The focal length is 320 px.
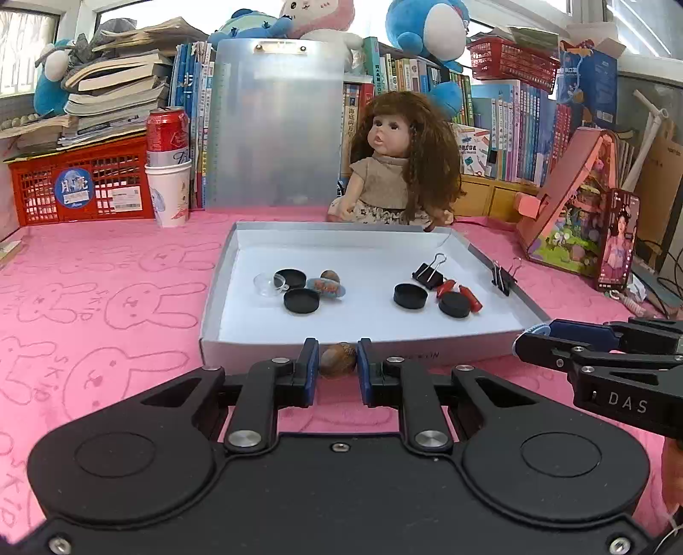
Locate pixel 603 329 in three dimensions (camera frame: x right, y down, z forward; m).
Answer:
(0.177, 0.041, 0.157)

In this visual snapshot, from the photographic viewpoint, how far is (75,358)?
189 mm

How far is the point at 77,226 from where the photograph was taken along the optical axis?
0.426 metres

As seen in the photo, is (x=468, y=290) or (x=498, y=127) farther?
(x=498, y=127)

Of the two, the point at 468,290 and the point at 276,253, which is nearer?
the point at 468,290

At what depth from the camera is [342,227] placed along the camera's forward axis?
0.415 metres

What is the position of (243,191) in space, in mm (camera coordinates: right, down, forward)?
(-165, -132, 516)

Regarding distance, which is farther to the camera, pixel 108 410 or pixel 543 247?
pixel 543 247

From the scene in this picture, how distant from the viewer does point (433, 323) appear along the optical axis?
29.2 centimetres

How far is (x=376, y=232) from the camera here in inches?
16.67

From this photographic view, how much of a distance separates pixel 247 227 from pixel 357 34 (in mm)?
436

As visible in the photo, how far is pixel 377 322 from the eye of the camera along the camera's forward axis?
0.288 m

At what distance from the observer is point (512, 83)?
1.737 ft

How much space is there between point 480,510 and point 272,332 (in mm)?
238

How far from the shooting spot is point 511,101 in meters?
0.528

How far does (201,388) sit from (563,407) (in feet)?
0.319

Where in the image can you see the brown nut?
(339, 361)

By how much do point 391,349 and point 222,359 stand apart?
0.382ft

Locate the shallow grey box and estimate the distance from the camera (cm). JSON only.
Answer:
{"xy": [255, 349], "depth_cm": 19.7}
